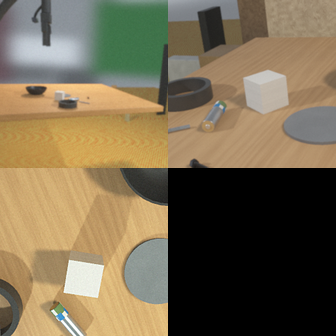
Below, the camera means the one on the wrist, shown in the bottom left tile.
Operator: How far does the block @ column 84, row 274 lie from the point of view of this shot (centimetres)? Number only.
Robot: 39.2
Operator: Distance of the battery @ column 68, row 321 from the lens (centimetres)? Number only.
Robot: 44.1
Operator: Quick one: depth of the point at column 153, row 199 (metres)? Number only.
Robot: 0.370
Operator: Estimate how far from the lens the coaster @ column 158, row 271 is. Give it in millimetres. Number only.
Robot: 433
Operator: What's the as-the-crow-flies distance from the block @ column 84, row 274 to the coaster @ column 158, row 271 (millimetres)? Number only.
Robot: 114
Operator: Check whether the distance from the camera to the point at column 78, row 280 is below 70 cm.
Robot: yes
